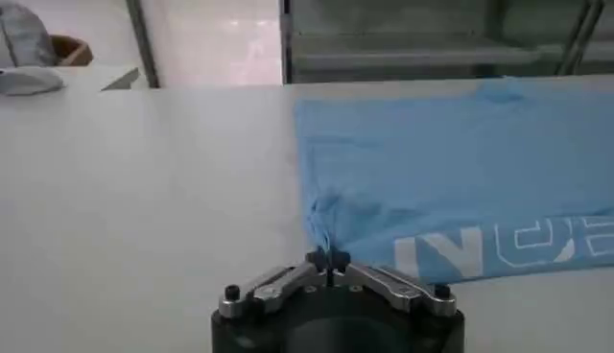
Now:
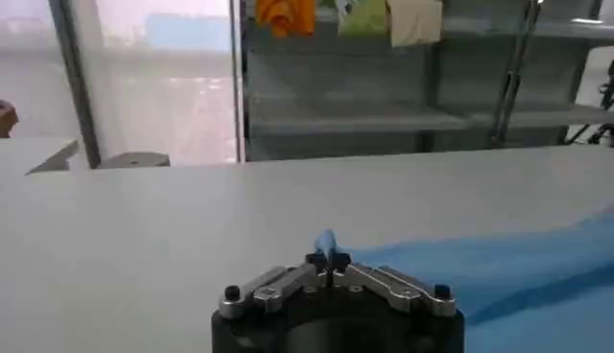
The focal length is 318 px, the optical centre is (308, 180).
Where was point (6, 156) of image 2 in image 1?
[83, 79]
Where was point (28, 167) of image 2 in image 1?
[99, 87]
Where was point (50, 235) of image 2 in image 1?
[115, 134]
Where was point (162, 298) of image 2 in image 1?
[195, 177]
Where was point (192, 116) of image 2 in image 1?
[241, 53]
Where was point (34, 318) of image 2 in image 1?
[106, 183]
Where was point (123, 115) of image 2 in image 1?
[178, 52]
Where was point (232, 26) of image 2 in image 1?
out of view
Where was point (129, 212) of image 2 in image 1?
[175, 120]
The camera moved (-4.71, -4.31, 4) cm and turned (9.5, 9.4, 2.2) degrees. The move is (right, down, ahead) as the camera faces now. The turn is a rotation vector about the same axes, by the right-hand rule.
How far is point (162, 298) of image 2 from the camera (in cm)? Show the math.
Same point in image 1: (195, 177)
Lens distortion: small
Without the rotation = (195, 177) rotated by (-9.5, -9.4, -2.2) degrees = (131, 238)
Parallax in y = 238 − 298 = -60 px
Pixels from centre = 238 − 180 = 58 px
Depth = (focal length × move down − pixels from centre × move ahead) / parallax = (318 × (-4.31) − 58 × 4) / (-60) = (-1370.58 − 232) / (-60) = -1602.58 / (-60) = 26.7 cm
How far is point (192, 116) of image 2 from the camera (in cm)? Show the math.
Same point in image 1: (241, 53)
Lens distortion: small
Without the rotation = (241, 53) rotated by (-9.5, -9.4, -2.2) degrees = (185, 110)
Parallax in x = 185 − 192 = -7 px, too small to triangulate
Depth ≈ 154.6 cm
